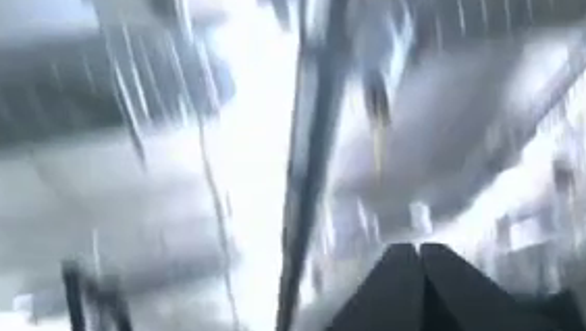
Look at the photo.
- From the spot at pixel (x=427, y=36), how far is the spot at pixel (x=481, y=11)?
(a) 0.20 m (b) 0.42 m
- a
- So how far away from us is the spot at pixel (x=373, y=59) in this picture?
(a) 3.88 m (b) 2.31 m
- b
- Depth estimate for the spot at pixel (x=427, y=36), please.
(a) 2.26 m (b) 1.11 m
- a
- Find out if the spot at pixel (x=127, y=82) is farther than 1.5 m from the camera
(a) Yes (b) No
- a
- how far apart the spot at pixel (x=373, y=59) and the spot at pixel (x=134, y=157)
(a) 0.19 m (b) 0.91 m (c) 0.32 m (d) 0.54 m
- b
